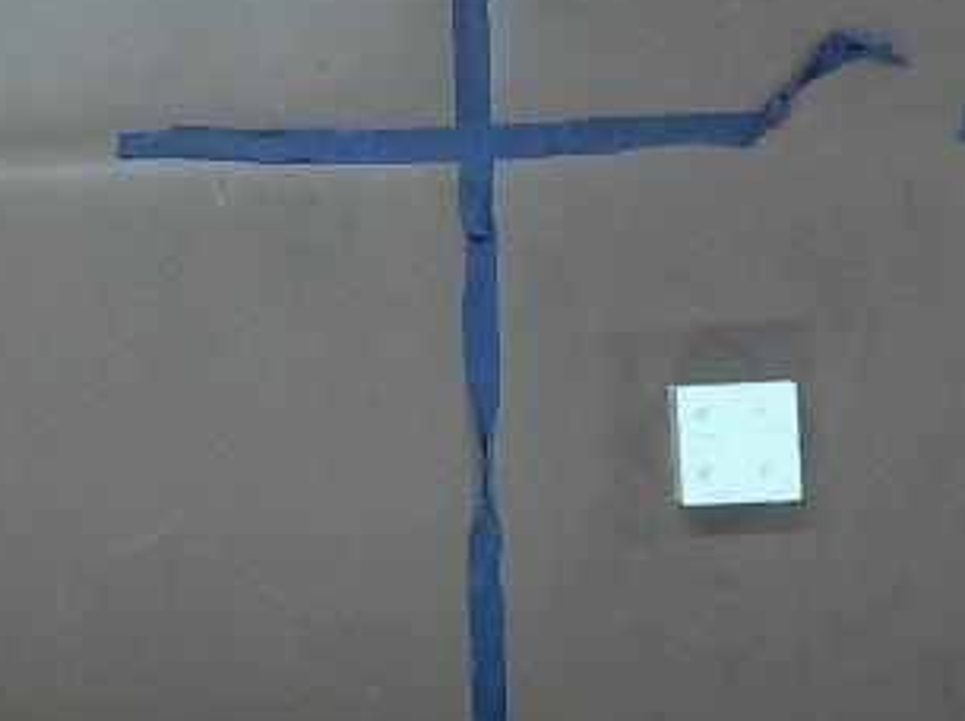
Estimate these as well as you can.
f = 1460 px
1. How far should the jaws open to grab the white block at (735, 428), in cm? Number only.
3.4
